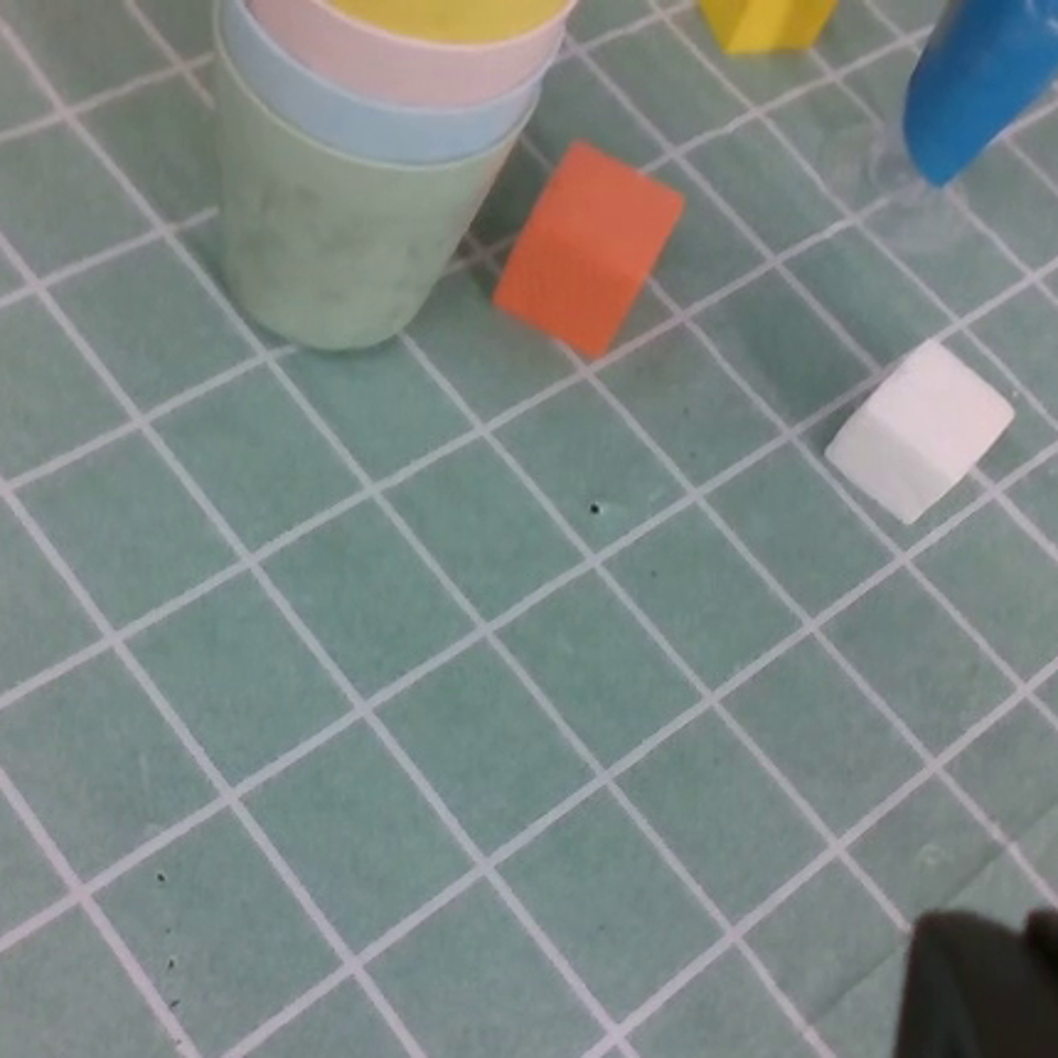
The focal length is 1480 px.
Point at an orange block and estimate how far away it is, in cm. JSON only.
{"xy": [591, 247], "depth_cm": 40.9}
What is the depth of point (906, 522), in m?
0.430
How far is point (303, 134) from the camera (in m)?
0.325
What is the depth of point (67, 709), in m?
0.352
